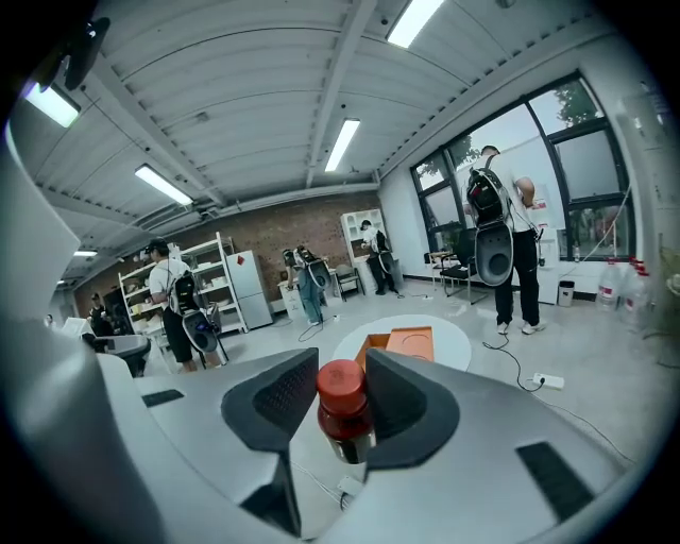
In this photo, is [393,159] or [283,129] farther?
[393,159]

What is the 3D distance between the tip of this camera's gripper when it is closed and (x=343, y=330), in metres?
2.270

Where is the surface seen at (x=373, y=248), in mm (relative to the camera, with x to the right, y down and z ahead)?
(625, -457, 3171)

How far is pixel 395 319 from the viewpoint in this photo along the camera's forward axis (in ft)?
2.571

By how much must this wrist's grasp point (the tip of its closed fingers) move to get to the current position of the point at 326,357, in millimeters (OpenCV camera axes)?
(-170, 925, 1566)

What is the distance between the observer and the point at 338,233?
4088mm

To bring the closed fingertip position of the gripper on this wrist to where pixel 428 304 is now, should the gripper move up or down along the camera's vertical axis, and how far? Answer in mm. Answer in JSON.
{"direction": "down", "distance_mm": 473}

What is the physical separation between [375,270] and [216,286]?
3.329m

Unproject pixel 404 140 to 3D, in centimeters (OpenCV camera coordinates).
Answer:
(125.3, -263.8, 260.7)

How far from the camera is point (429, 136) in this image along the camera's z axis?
2.165 metres

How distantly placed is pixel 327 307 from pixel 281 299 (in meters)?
1.244

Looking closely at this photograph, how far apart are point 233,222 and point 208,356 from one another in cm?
312.9

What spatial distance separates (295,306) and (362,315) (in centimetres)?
147.8

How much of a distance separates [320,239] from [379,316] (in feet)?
7.996

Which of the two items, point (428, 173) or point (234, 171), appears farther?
point (428, 173)

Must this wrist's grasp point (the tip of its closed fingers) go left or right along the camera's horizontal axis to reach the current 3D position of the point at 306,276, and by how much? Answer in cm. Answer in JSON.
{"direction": "left", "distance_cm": 57.1}

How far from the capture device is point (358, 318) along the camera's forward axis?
2526 mm

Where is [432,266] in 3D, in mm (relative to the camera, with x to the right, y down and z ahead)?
(1836, -94, 3002)

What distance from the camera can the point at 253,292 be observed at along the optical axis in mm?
2976

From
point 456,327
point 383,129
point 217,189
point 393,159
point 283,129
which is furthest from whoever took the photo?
point 393,159

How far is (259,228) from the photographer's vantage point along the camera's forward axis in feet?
11.683

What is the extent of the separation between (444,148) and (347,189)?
7.787ft

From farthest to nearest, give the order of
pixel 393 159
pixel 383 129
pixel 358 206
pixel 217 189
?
1. pixel 358 206
2. pixel 393 159
3. pixel 217 189
4. pixel 383 129

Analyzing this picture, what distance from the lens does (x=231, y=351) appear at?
217.7 centimetres

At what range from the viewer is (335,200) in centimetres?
404.1

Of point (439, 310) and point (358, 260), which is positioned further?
point (358, 260)

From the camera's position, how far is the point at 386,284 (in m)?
3.535
